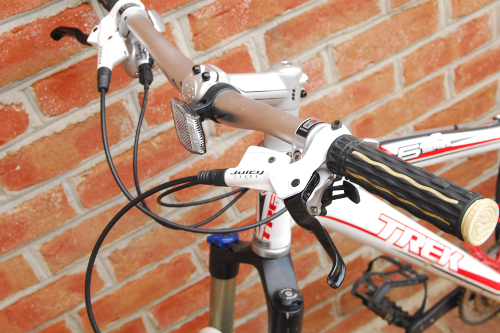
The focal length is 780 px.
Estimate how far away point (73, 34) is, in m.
0.907
